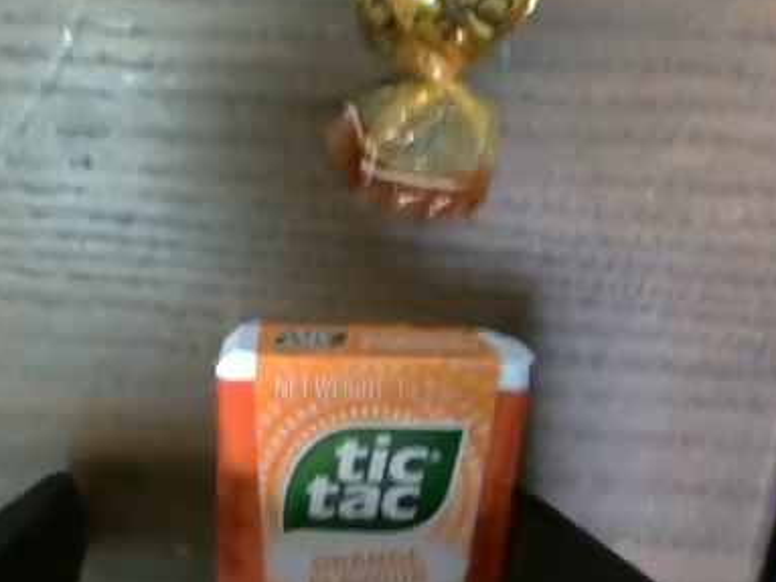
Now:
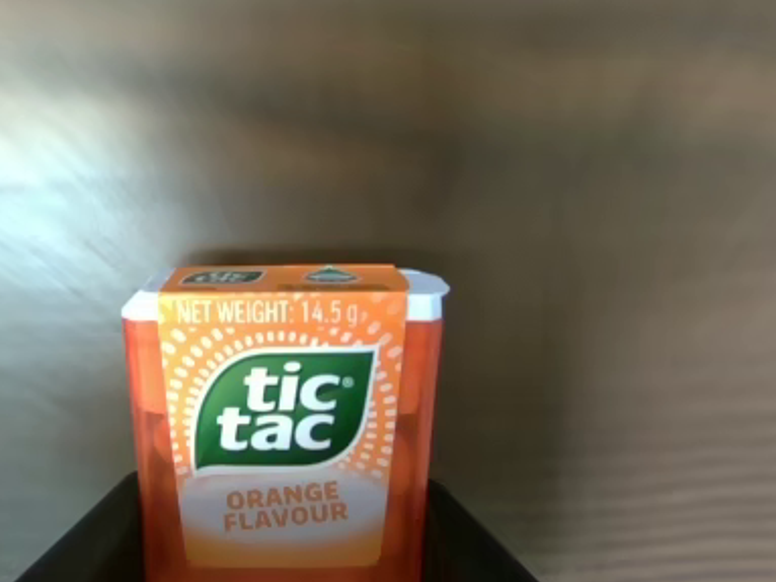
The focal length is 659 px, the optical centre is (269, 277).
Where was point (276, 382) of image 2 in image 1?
moved
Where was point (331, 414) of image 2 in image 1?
moved
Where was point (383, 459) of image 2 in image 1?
moved
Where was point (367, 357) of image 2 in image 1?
moved
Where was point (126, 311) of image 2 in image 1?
moved
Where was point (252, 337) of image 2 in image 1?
moved
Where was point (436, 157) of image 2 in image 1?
out of view
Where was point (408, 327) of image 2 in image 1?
moved
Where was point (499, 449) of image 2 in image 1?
out of view
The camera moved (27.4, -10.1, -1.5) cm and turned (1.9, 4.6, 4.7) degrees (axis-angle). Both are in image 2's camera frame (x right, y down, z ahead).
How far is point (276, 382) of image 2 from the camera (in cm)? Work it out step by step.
Match in image 1: it moved, so can't triangulate
Depth by eye: about 7.5 cm
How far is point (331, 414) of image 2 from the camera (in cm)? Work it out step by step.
Match in image 1: it moved, so can't triangulate
Depth by eye: about 7.6 cm
